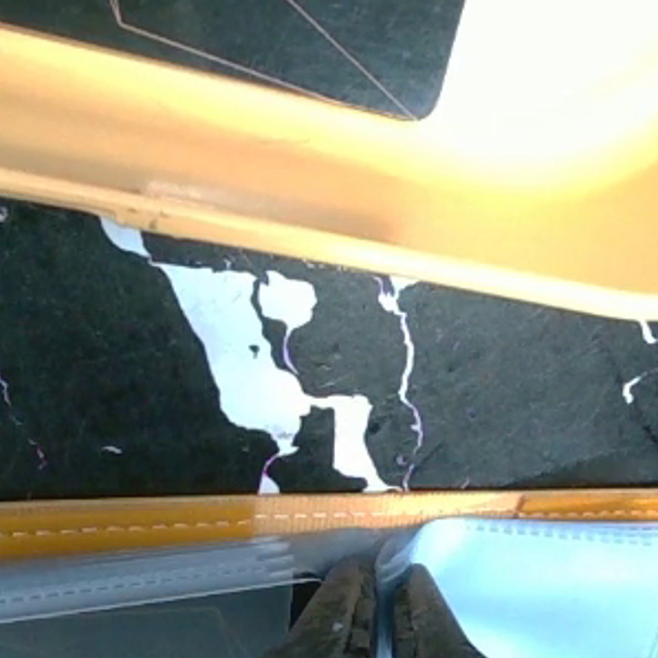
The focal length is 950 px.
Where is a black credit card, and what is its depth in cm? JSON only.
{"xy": [313, 12], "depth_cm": 10.4}
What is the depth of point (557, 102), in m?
0.12
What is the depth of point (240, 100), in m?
0.11
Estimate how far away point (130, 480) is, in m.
0.13
